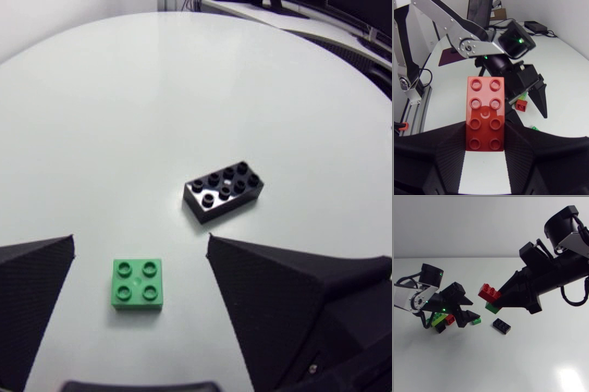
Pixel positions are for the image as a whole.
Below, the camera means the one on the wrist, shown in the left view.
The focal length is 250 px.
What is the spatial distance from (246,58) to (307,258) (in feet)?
1.575

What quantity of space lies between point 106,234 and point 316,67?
58.7cm

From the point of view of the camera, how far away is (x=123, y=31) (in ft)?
1.679

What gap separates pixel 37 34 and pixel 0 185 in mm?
566

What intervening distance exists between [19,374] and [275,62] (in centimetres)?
57.2

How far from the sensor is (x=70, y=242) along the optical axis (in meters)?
0.099

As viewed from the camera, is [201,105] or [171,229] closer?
[171,229]

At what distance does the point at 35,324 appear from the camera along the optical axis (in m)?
0.066

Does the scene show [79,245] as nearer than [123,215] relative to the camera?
Yes

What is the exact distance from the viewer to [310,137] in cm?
29.6

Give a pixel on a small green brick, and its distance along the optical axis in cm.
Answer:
(136, 284), 14.4 cm

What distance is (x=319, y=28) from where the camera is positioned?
93.9 cm

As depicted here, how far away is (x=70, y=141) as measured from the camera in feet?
0.787

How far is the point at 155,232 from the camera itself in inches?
7.48

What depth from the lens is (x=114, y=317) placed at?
14.5 cm

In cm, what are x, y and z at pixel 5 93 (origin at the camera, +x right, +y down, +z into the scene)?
(-31.4, -17.5, 30.0)

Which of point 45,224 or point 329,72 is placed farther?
point 329,72

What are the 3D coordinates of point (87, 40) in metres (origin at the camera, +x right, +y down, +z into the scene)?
(-0.241, -0.375, 0.463)
